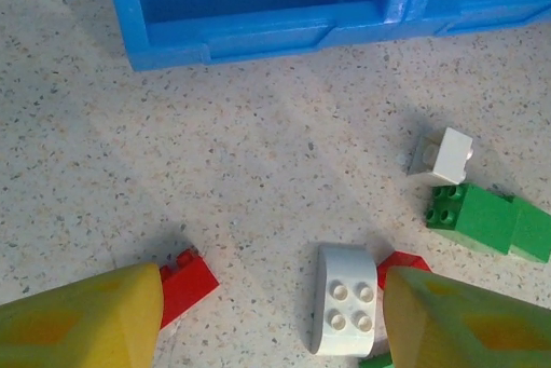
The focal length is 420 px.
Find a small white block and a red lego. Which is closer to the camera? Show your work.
Small white block: at (346, 270), depth ≈ 24.8 cm
Red lego: at (186, 285), depth ≈ 21.7 cm
Compare the depths: 21.7 < 24.8
Closer: red lego
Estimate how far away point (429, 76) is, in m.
0.30
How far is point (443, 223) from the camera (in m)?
0.26
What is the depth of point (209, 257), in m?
0.25
